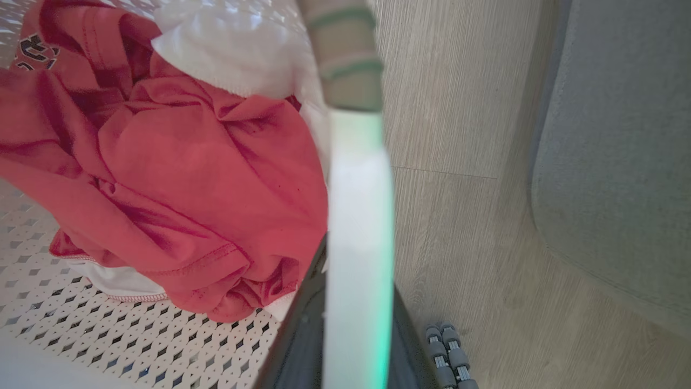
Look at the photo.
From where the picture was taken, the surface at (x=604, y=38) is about 191 millimeters away.
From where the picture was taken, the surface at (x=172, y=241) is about 166 millimeters away.
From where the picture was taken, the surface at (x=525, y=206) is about 399 millimeters away.
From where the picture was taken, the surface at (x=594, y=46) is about 202 millimeters away.
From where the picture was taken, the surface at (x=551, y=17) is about 347 millimeters away.
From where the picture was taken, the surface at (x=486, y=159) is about 394 millimeters away.
